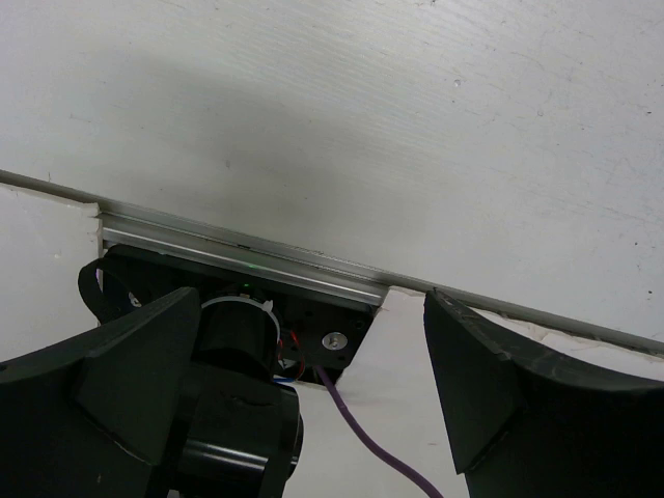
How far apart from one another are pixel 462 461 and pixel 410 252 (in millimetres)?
192

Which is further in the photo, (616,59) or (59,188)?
(59,188)

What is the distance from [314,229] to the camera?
0.280 m

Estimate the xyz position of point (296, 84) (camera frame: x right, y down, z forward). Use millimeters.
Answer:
(-16, -94, 226)

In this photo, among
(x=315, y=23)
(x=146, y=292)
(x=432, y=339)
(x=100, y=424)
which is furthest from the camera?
(x=146, y=292)

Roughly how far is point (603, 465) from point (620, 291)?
0.318m

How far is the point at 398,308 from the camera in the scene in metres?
0.316

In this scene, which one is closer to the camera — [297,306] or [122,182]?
[122,182]

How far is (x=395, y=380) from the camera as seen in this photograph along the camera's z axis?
0.364 metres

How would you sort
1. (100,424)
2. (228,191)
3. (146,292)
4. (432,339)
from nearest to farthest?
(100,424), (432,339), (228,191), (146,292)

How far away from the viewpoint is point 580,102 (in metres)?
0.232

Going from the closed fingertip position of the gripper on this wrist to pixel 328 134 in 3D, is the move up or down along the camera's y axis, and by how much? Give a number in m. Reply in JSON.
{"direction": "up", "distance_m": 0.087}

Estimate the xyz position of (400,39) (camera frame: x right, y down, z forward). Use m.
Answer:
(0.040, -0.112, 0.213)

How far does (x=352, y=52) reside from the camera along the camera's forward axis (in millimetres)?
216

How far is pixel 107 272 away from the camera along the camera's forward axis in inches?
11.16

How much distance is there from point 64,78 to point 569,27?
272 millimetres

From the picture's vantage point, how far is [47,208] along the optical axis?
26.1 centimetres

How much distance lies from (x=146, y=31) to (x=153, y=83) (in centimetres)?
2.6

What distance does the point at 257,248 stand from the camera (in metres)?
0.290

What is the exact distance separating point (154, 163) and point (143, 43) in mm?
68

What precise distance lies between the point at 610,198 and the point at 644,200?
0.023 metres

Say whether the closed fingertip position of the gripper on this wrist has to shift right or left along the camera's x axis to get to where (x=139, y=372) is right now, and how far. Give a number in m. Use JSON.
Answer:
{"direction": "left", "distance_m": 0.042}

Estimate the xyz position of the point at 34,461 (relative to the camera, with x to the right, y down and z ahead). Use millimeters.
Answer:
(-49, 35, 68)

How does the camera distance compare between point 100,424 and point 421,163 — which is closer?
point 100,424

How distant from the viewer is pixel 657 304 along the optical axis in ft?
1.051

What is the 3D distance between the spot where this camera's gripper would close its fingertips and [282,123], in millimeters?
129

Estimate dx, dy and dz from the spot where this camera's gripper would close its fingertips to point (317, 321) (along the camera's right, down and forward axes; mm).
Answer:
(1, 36, 168)
